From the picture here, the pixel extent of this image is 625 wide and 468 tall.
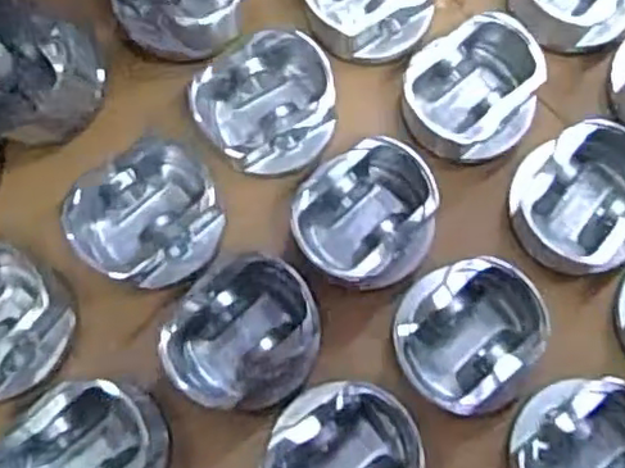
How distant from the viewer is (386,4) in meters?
0.538

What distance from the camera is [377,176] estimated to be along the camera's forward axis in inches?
21.63

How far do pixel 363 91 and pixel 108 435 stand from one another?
0.965ft

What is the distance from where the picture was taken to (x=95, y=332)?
1.844 ft

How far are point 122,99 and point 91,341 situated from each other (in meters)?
0.176

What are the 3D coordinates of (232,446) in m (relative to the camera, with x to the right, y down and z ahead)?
(-0.048, 0.135, 0.534)

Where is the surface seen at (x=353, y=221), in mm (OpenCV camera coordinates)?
(30, -10, 549)

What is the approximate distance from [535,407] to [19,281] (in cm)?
34.7

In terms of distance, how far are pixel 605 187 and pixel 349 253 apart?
186 mm

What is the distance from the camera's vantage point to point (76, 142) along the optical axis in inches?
23.25

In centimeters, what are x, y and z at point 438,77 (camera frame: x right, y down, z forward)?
(8.7, -10.8, 52.9)

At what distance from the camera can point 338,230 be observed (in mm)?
550

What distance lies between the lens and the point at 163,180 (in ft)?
1.837

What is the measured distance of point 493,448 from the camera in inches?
20.54

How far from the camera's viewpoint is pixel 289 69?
56.9cm

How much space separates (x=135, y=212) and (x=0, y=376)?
12.9 centimetres

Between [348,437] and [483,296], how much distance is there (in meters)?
0.127

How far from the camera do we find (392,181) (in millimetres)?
552
